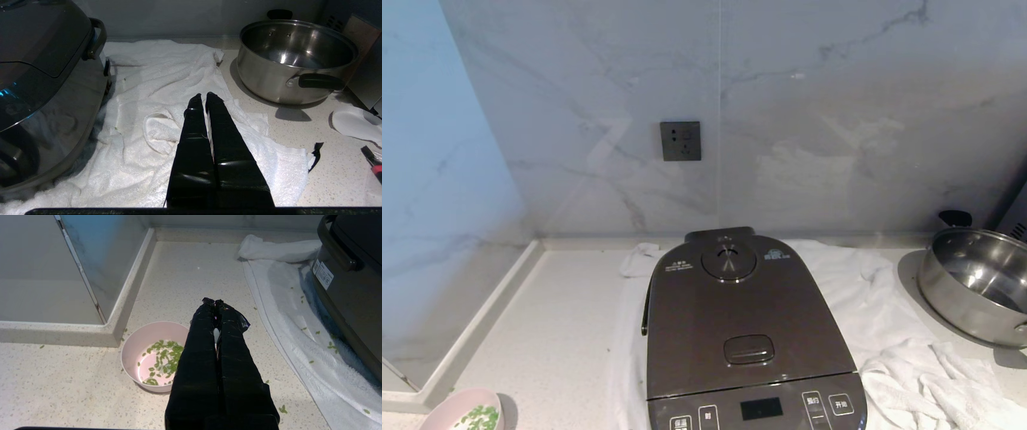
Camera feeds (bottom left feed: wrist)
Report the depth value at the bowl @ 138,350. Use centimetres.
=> 35.1
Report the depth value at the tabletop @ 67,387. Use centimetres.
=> 32.1
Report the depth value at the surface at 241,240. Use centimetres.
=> 62.7
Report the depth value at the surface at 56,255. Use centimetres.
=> 26.1
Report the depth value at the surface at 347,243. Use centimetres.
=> 31.3
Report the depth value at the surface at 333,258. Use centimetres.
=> 33.6
